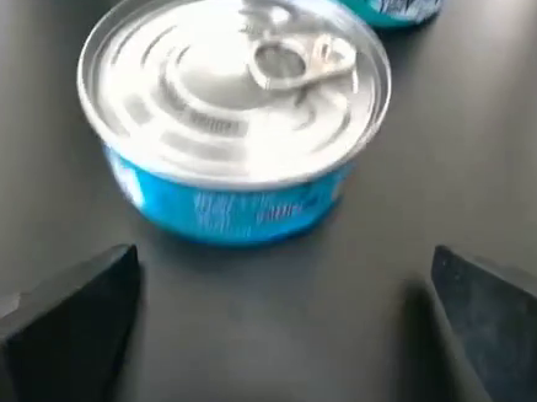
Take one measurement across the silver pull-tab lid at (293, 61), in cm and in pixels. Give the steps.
Real span ≈ 2.9 cm
Edges: (248, 63), (355, 59)
Apparent span = sqrt((355 - 248)^2 + (63 - 59)^2) = 107 px
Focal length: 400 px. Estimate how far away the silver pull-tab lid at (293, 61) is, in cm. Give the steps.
Distance from the camera = focal length * real span / apparent span = 400 * 2.9 / 107 = 10.8 cm
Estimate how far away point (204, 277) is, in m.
0.11
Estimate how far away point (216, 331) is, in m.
0.10
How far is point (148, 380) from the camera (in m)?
0.09
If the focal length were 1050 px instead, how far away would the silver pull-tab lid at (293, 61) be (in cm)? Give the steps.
Distance from the camera = focal length * real span / apparent span = 1050 * 2.9 / 107 = 28.5 cm
